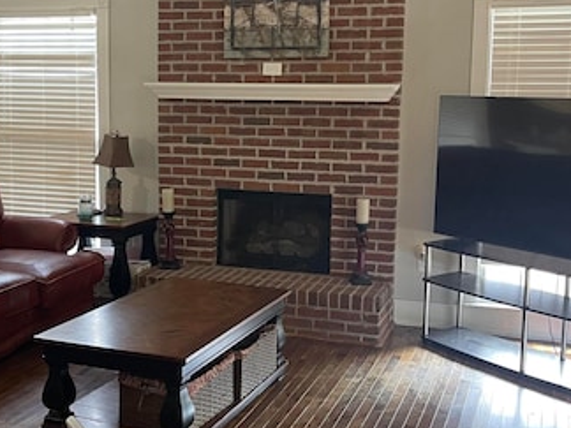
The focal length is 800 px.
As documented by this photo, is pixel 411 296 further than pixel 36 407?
Yes

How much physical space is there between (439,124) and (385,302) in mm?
1144

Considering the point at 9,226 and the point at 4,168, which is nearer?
the point at 9,226

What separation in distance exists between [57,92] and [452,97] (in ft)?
9.55

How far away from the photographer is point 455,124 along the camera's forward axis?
15.8 feet

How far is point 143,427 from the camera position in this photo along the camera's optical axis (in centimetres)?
341

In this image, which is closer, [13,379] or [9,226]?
[13,379]

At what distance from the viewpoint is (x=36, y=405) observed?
378cm

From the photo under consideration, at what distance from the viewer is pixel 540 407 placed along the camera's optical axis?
13.2ft

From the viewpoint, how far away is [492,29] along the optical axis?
16.2 feet

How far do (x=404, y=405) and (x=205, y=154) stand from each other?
2.33 metres

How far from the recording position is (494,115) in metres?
4.63

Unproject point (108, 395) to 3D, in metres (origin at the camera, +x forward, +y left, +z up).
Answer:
(3.77, 0.85, -0.87)

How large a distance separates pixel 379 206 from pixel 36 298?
2.24 metres

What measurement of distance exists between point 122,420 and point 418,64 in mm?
2921

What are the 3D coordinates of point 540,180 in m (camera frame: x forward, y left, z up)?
(4.49, -1.38, 0.19)

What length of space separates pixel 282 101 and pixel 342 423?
2327 millimetres

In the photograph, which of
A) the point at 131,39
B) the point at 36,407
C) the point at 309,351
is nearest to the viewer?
the point at 36,407

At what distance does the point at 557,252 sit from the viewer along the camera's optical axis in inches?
174

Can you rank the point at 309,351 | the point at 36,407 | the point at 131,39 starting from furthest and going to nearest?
the point at 131,39, the point at 309,351, the point at 36,407

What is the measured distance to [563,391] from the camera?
424 centimetres

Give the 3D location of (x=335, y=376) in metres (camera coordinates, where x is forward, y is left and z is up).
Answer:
(4.37, -0.27, -0.88)

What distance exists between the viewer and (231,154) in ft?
17.9
